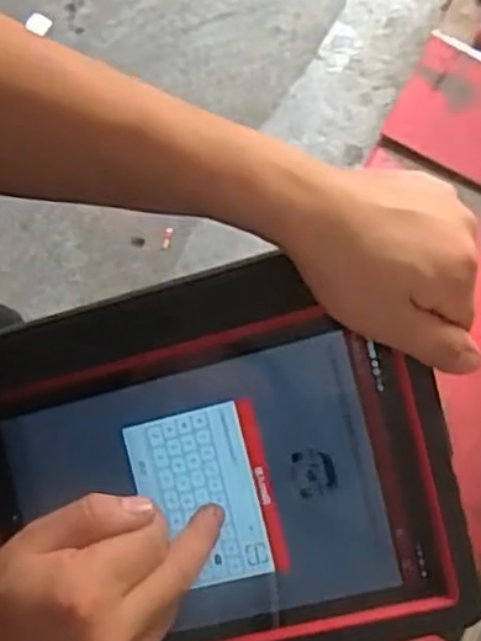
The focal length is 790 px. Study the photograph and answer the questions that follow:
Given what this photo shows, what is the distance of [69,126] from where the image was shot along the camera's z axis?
36.5 cm

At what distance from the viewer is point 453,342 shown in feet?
1.273

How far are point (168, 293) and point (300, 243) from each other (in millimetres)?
88

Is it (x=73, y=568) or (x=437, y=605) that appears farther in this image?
(x=437, y=605)

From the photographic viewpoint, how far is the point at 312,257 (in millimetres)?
379

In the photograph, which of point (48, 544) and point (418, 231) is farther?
point (418, 231)

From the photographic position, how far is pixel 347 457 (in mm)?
410

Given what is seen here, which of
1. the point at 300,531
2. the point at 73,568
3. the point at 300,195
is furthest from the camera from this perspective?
the point at 300,531

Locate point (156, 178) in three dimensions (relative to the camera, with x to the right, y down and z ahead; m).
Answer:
(-0.039, -0.062, 0.380)

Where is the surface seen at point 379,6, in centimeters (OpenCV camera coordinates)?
(27.3, -60.5, 174.9)

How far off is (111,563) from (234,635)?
11.2 cm

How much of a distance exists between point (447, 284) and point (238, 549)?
168 millimetres

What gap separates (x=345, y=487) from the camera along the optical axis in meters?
0.408

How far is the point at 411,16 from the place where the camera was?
1.739 m

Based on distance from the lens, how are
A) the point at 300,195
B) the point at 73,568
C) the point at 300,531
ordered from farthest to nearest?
the point at 300,531, the point at 300,195, the point at 73,568

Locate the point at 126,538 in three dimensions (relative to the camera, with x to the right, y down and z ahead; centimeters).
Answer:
(-5.0, 9.6, 33.7)

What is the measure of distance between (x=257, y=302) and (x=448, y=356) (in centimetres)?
10.0

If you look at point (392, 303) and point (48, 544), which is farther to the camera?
point (392, 303)

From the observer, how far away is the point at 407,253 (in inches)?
14.60

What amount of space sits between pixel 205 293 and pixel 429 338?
11.9 cm

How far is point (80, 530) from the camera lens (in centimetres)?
33.8

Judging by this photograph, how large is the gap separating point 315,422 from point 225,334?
0.215 ft

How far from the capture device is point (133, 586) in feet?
1.074
